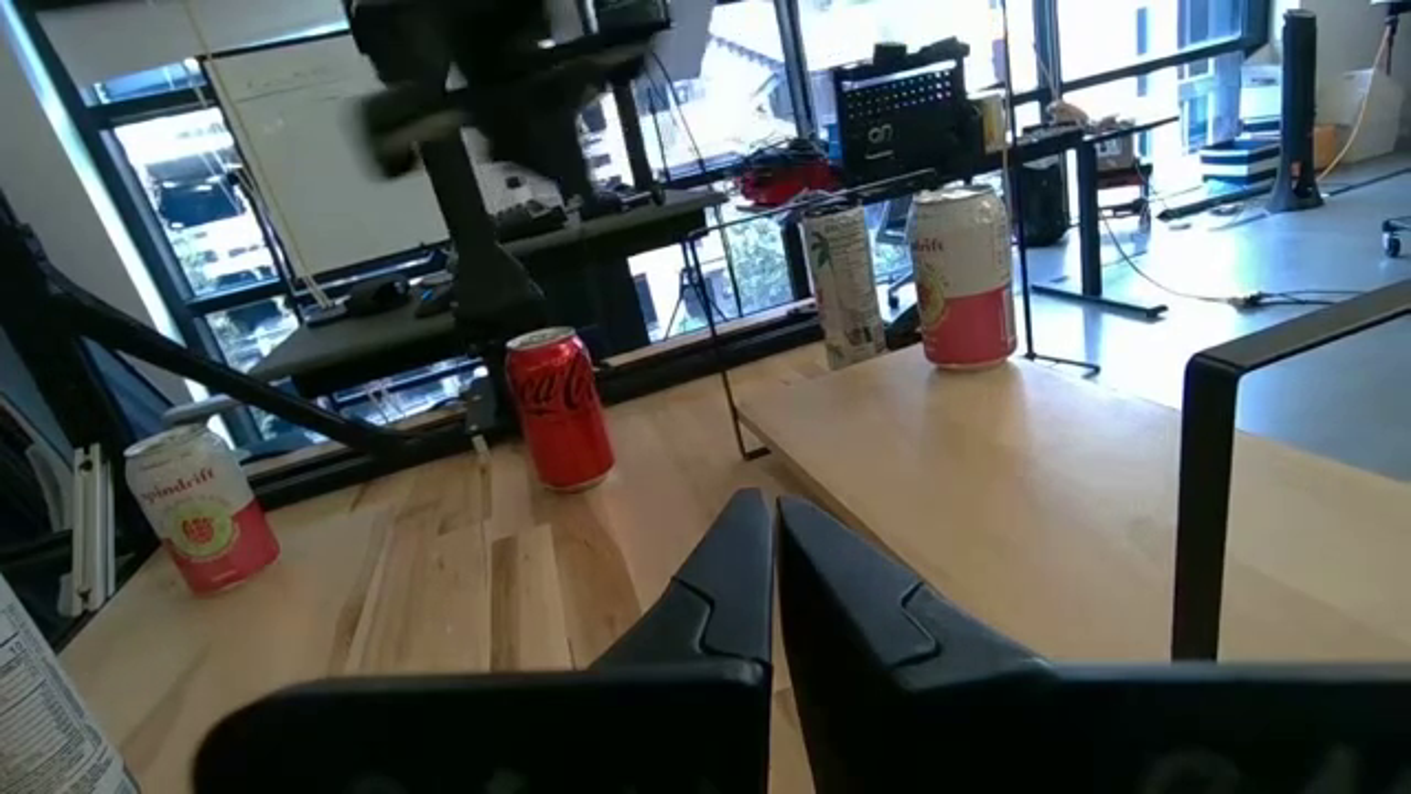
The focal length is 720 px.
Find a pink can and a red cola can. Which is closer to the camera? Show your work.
Pink can: at (962, 261), depth ≈ 47.6 cm
Red cola can: at (552, 365), depth ≈ 53.8 cm
Comparison: 47.6 < 53.8
Answer: pink can
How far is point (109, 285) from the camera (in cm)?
281.5
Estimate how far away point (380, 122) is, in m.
0.349
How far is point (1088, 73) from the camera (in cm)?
403.8
